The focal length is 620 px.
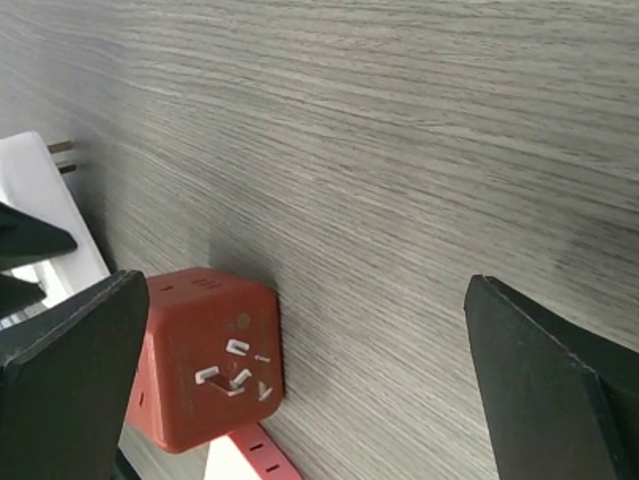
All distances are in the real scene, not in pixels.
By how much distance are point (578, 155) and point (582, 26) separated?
30 millimetres

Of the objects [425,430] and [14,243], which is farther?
[14,243]

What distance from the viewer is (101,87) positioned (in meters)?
0.365

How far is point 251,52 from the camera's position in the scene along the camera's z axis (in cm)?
24.2

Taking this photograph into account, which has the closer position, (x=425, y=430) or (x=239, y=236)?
(x=425, y=430)

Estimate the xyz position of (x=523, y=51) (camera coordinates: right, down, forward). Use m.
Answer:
(0.051, -0.047, 0.153)

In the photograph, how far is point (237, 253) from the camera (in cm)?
27.5

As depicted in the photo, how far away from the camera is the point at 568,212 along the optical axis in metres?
0.152

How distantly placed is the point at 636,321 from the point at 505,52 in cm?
7.3

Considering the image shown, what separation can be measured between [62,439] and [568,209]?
0.122 meters

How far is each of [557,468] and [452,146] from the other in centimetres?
10.1

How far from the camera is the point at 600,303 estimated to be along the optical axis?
15.0cm

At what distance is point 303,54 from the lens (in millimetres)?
219

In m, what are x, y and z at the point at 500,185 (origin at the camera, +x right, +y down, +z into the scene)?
(0.049, -0.015, 0.165)

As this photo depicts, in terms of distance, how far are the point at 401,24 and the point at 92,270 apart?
0.260 metres

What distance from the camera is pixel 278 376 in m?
0.255

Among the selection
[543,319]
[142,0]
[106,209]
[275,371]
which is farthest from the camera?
[106,209]

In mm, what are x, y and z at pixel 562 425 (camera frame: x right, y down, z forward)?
(36, 28, 93)

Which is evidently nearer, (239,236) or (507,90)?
(507,90)

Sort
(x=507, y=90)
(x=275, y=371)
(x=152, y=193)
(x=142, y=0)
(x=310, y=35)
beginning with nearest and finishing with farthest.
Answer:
(x=507, y=90), (x=310, y=35), (x=275, y=371), (x=142, y=0), (x=152, y=193)

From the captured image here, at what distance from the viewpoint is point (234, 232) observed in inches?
10.77

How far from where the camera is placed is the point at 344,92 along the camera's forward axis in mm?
205

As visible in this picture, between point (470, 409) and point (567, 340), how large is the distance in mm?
93
